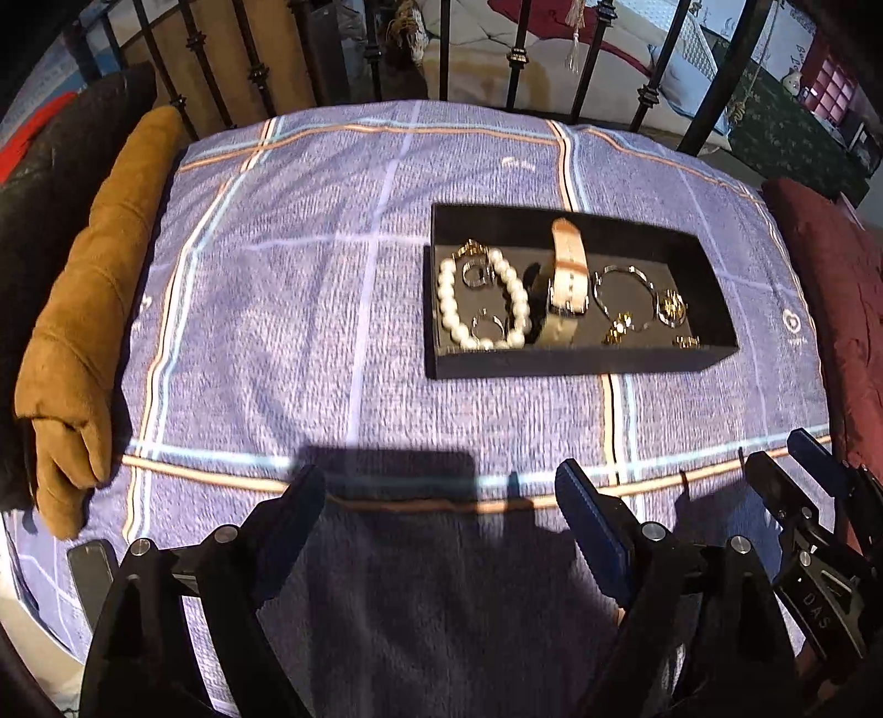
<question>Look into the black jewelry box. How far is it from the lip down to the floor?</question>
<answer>3.6cm.</answer>
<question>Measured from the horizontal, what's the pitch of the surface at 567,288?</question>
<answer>22°.</answer>
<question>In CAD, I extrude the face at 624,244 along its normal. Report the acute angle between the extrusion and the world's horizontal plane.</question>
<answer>0°.</answer>
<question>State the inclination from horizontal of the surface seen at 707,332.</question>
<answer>86°.</answer>
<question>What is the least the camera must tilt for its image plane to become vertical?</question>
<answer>69°.</answer>
